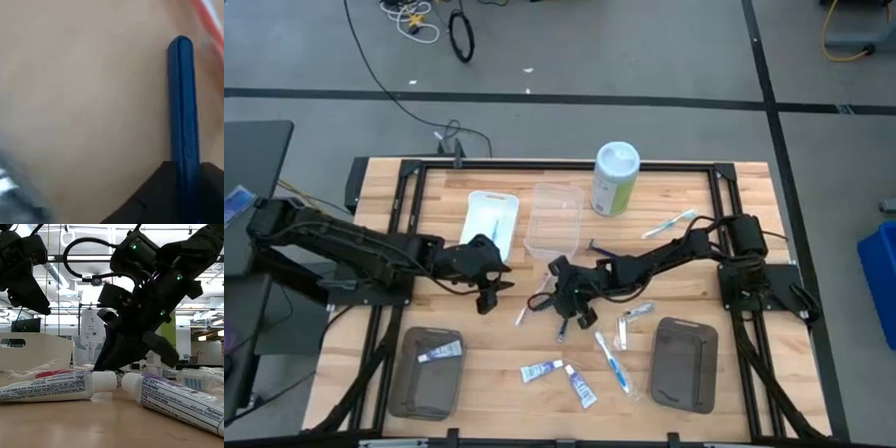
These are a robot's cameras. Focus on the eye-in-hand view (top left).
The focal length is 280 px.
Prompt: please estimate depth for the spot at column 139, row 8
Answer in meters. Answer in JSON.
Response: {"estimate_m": 0.126}

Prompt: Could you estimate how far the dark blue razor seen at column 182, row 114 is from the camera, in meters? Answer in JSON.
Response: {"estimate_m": 0.108}

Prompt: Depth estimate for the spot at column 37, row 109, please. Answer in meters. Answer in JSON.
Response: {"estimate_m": 0.107}

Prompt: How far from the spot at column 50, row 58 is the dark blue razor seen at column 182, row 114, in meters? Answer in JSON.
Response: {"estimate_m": 0.054}

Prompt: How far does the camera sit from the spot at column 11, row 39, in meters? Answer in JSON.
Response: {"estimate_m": 0.110}

